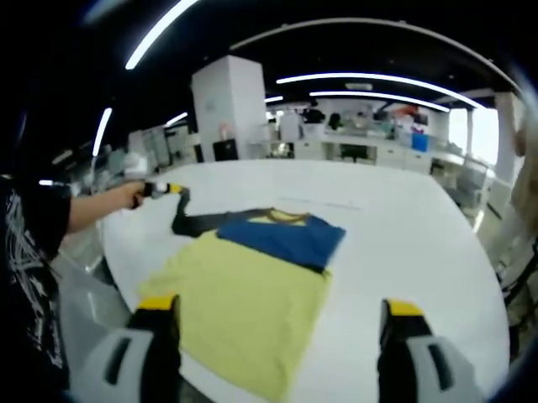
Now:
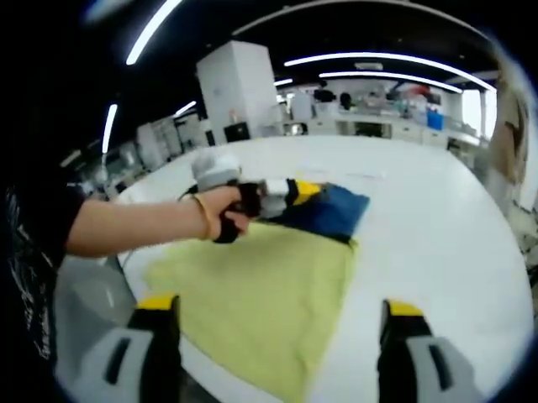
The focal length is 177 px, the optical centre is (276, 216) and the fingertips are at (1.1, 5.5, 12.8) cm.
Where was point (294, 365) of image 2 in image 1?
[275, 371]
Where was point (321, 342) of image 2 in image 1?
[297, 356]
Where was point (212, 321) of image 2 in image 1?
[201, 333]
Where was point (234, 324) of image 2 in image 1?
[221, 336]
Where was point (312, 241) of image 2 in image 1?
[289, 269]
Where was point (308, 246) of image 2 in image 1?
[285, 273]
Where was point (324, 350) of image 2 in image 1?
[300, 362]
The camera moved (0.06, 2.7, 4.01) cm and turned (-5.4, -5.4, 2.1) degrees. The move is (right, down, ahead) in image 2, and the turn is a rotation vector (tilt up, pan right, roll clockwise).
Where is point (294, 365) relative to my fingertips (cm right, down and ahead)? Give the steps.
In image 1: (275, 371)
Lens distortion: too large to triangulate
Estimated depth ~ 13.4 cm
Right of the camera ~ 1.9 cm
Down from the camera ~ 15.3 cm
Offset = (right, down, depth) - fingertips = (1.9, 15.3, 13.4) - (1.1, 5.5, 12.8) = (0.8, 9.8, 0.6) cm
Between the fingers? no
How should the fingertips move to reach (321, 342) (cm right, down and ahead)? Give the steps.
In image 1: (297, 356)
Lens distortion: too large to triangulate
Estimated depth ~ 15.0 cm
Right of the camera ~ 4.8 cm
Down from the camera ~ 13.4 cm
Offset = (right, down, depth) - fingertips = (4.8, 13.4, 15.0) - (1.1, 5.5, 12.8) = (3.7, 7.9, 2.2) cm
Between the fingers? no
